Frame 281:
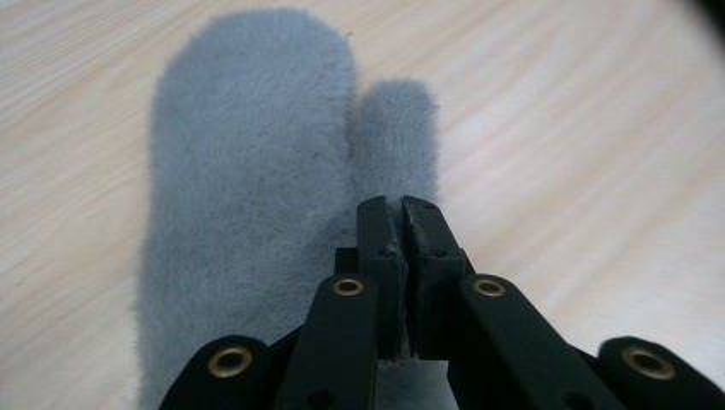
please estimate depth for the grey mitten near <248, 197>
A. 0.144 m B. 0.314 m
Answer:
A
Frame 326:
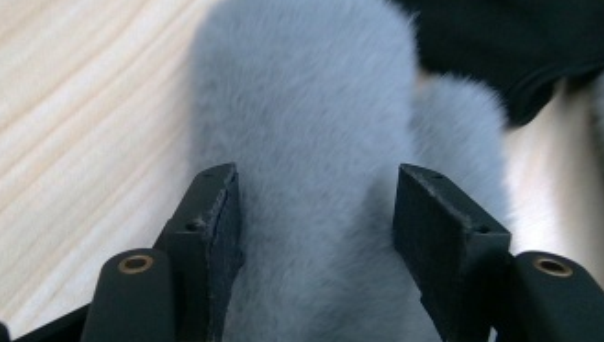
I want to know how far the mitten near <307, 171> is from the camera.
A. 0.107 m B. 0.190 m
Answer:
A
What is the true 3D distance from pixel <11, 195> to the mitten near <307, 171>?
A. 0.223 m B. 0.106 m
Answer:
B
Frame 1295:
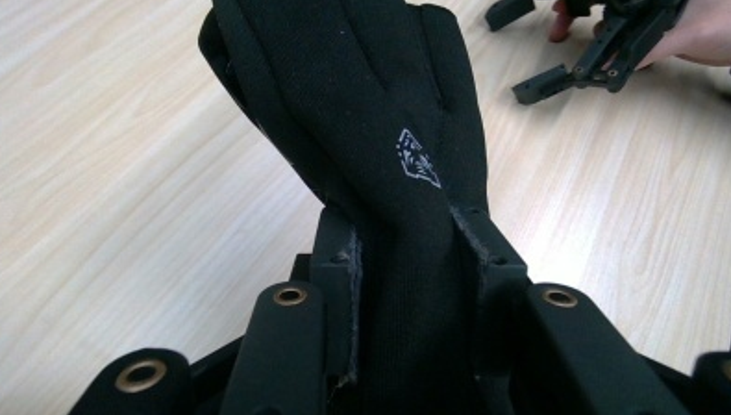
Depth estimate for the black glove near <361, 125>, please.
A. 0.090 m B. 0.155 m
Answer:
A
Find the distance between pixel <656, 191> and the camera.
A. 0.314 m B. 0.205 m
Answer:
A
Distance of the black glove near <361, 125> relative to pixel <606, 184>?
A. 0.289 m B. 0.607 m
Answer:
A
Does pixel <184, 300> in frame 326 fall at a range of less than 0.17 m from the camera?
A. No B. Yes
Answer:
B
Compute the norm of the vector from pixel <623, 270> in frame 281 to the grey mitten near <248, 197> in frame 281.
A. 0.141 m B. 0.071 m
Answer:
A
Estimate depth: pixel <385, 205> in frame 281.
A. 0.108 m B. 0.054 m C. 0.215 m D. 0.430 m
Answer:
A
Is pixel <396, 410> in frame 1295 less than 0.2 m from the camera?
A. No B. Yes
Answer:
B
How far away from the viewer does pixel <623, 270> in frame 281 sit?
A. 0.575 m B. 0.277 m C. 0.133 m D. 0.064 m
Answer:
C
